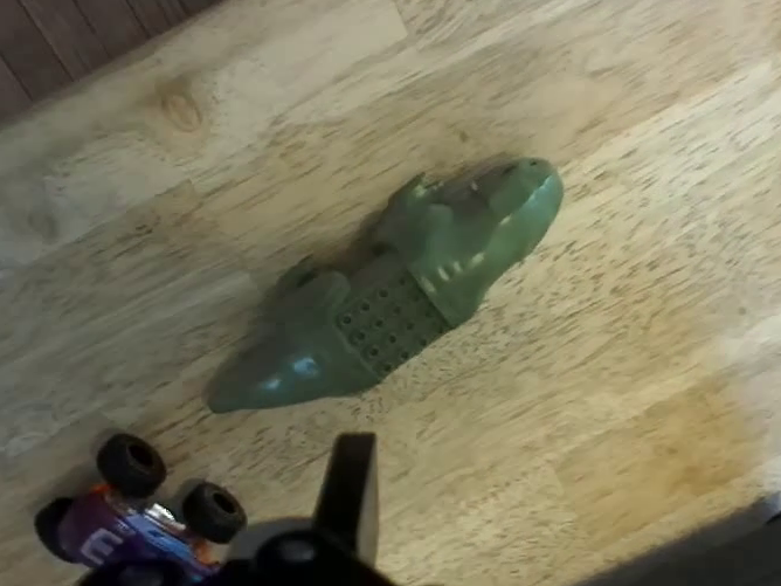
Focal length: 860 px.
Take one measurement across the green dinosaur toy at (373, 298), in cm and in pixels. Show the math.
True size ~ 15.8 cm
Edge pixels: (219, 412), (552, 166)
Size in pixels = sqrt((552 - 219)**2 + (412 - 166)**2) = 414 px
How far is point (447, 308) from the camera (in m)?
0.301
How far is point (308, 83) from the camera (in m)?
0.314
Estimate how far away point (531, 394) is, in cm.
38.8
